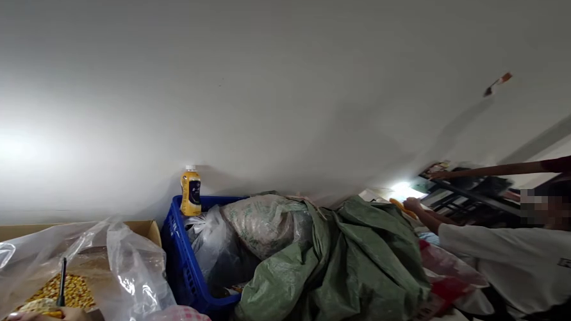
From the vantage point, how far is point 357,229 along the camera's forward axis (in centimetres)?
53.7

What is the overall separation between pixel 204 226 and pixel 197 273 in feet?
0.61

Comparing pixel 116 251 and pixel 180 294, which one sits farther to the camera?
pixel 180 294

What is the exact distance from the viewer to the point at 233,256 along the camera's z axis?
55.1cm

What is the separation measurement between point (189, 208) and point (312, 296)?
440 mm

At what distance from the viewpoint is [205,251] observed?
1.613 ft

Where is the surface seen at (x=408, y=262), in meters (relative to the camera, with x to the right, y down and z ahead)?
(0.272, 0.309, 0.492)

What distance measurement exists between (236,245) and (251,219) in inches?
5.26

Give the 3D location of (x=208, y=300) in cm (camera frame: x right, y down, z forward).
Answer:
(-15.3, 38.6, 34.1)

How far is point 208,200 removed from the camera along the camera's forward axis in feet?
2.45

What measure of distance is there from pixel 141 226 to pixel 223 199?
336 mm

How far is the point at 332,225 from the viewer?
24.07 inches

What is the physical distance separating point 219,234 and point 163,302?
13.19 inches

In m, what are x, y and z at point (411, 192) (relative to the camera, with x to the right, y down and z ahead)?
(0.933, 0.351, 1.791)

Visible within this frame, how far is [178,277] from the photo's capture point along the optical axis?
0.46 metres

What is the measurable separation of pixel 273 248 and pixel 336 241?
169 millimetres

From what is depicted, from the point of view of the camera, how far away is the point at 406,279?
0.43m

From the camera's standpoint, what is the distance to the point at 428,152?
5.874 feet

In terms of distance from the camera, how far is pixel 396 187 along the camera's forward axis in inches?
67.50
